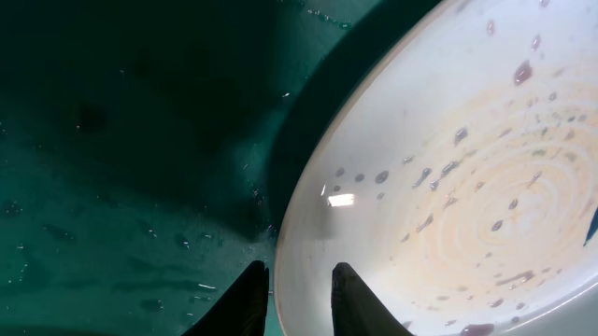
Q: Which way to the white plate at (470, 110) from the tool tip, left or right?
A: Right.
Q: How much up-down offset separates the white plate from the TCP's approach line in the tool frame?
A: 1.9 in up.
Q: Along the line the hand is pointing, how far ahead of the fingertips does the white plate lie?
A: Approximately 0.7 in.
